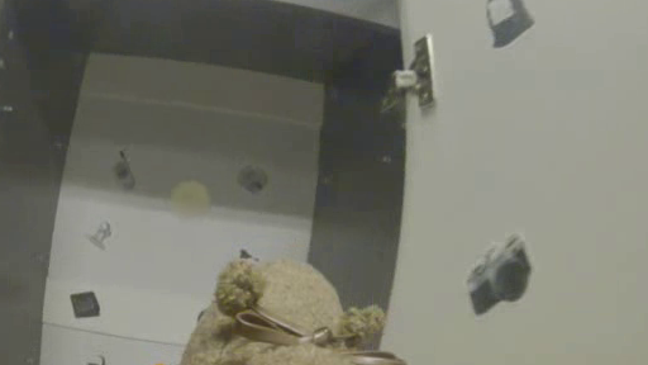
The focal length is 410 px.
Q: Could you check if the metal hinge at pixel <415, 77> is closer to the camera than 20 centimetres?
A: no
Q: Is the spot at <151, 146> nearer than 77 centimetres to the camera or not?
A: yes
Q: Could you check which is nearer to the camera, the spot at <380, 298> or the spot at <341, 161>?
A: spot at <380, 298>
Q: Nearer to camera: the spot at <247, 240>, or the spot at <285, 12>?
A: spot at <285, 12>
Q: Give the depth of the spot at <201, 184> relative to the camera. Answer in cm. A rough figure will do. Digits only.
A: 54
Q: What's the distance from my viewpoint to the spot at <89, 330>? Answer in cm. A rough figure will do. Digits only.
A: 45
